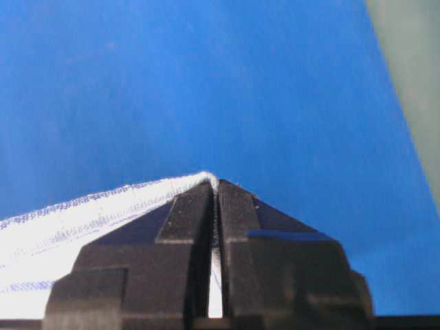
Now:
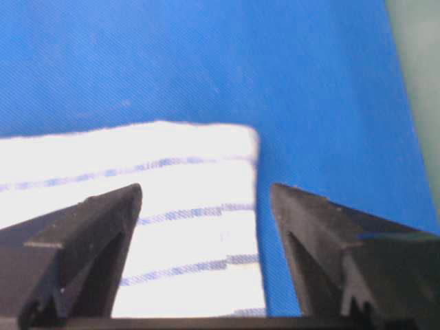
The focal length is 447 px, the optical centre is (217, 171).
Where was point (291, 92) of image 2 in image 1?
[253, 64]
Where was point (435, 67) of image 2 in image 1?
[387, 28]
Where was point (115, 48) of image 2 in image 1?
[85, 38]
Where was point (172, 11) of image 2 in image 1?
[136, 0]
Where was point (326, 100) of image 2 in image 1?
[287, 69]
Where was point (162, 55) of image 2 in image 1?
[129, 41]
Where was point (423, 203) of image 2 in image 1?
[387, 157]
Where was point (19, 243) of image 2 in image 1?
on the gripper
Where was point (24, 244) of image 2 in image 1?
on the gripper
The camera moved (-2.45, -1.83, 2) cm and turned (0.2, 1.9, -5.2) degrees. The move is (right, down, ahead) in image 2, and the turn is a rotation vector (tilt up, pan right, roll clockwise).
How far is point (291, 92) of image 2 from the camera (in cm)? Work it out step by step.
Match in image 1: (253, 64)
Lens distortion: small
With the camera's turn undone = (253, 64) rotated by (-0.2, -1.9, 5.2) degrees = (248, 69)
Shift in x = 248 - 291 = -43 px
Pixels from centre = 248 - 217 = 31 px
Depth = (focal length * move right - pixels from centre * move ahead) / shift = (447 * (-2.45) - 31 * 2) / (-43) = (-1095.15 - 62) / (-43) = -1157.15 / (-43) = 26.9 cm
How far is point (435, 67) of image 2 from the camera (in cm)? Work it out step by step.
Match in image 1: (387, 28)
Lens distortion: small
With the camera's turn undone = (387, 28) rotated by (-0.2, -1.9, 5.2) degrees = (382, 47)
Shift in x = 382 - 435 = -53 px
Pixels from centre = 382 - 217 = 165 px
Depth = (focal length * move right - pixels from centre * move ahead) / shift = (447 * (-2.45) - 165 * 2) / (-53) = (-1095.15 - 330) / (-53) = -1425.15 / (-53) = 26.9 cm
